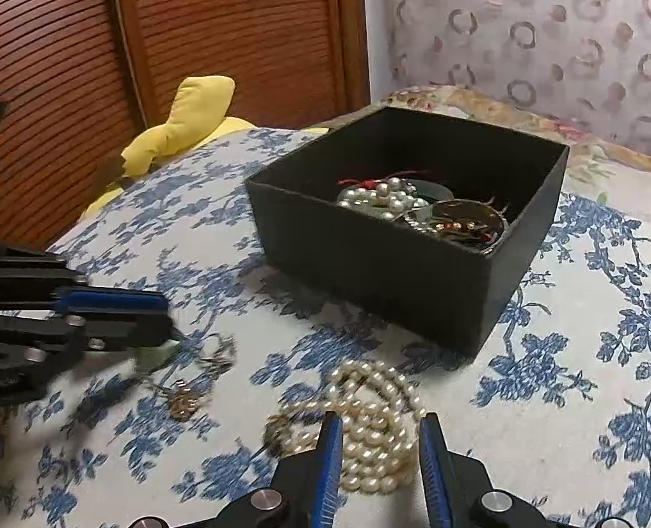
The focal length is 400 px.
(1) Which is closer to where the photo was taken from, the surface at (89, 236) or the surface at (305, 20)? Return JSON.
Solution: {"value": "surface at (89, 236)"}
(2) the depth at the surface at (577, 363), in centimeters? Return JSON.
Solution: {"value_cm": 14.4}
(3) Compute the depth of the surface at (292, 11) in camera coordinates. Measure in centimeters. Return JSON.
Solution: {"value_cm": 102.2}
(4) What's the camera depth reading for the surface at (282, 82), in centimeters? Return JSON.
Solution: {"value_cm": 110.9}
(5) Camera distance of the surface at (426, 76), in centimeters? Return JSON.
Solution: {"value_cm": 202.3}
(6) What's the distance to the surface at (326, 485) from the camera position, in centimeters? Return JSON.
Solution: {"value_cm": 8.0}
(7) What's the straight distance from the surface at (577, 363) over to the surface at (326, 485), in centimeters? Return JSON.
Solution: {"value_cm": 12.8}
